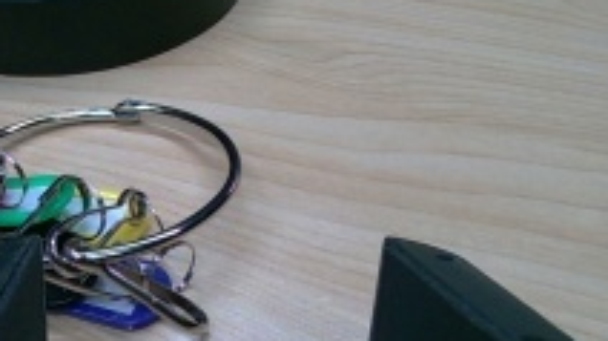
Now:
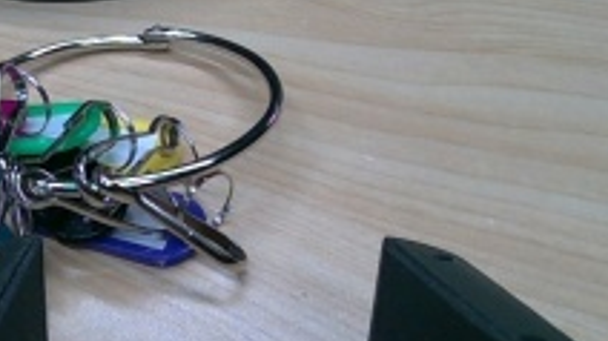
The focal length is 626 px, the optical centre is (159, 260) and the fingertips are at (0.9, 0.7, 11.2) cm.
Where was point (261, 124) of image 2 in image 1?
[224, 191]
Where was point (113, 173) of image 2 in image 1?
[82, 245]
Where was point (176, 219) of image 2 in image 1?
[142, 287]
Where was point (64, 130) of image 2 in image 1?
[39, 203]
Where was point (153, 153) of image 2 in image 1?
[122, 223]
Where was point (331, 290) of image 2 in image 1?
out of view
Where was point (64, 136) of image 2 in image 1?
[40, 208]
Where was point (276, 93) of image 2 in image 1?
[235, 162]
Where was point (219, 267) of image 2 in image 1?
[183, 330]
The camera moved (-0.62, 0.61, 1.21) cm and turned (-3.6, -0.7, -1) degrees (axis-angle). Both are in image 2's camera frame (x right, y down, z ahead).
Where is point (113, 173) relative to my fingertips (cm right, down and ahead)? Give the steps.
In image 1: (82, 245)
Lens distortion: small
With the camera's turn undone = (82, 245) rotated by (3.6, 0.7, 1) degrees = (90, 204)
Parallax in y = 204 − 173 = 31 px
Pixels from centre = 204 − 260 = -56 px
Depth = (focal length × move down − pixels from centre × move ahead) / parallax = (626 × 0.61 − (-56) × 1.21) / 31 = (381.86 − (-67.76)) / 31 = 449.62 / 31 = 14.5 cm
Right of the camera = (x − centre x) × depth / focal length = (113 − 159) × 14.5 / 626 = -1.1 cm
Down from the camera = (y − centre y) × depth / focal length = (173 − 260) × 14.5 / 626 = -2.0 cm
Offset = (right, down, depth) − fingertips = (-1.1, -2.0, 14.5) − (0.9, 0.7, 11.2) = (-2.0, -2.7, 3.3) cm
Between the fingers? no
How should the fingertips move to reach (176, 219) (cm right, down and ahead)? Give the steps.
In image 1: (142, 287)
Lens distortion: small
With the camera's turn undone = (142, 287) rotated by (3.6, 0.7, 1) degrees = (150, 247)
Parallax in y = 247 − 219 = 28 px
Pixels from centre = 247 − 260 = -13 px
Depth = (focal length × move down − pixels from centre × move ahead) / parallax = (626 × 0.61 − (-13) × 1.21) / 28 = (381.86 − (-15.73)) / 28 = 397.59 / 28 = 14.2 cm
Right of the camera = (x − centre x) × depth / focal length = (176 − 159) × 14.2 / 626 = 0.4 cm
Down from the camera = (y − centre y) × depth / focal length = (219 − 260) × 14.2 / 626 = -0.9 cm
Offset = (right, down, depth) − fingertips = (0.4, -0.9, 14.2) − (0.9, 0.7, 11.2) = (-0.5, -1.6, 3.0) cm
Between the fingers? no
